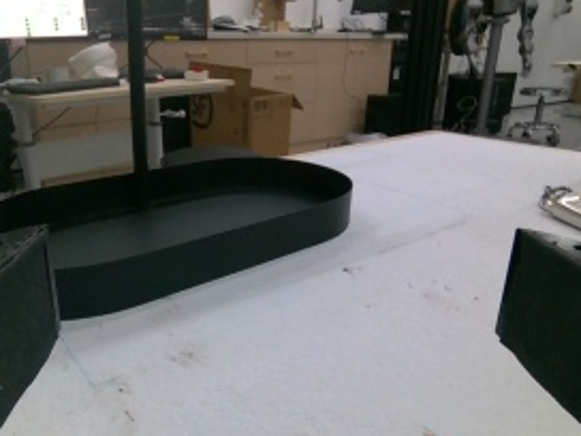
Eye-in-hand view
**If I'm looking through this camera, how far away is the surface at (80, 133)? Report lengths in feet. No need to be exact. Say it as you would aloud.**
seven feet

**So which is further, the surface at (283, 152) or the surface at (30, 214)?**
the surface at (283, 152)

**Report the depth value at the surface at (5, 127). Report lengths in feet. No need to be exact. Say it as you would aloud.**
seven feet

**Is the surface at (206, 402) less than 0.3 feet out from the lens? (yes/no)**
no

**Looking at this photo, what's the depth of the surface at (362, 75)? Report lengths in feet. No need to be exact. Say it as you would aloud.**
eleven feet

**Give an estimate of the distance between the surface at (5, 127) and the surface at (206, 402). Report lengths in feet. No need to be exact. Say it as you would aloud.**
eight feet

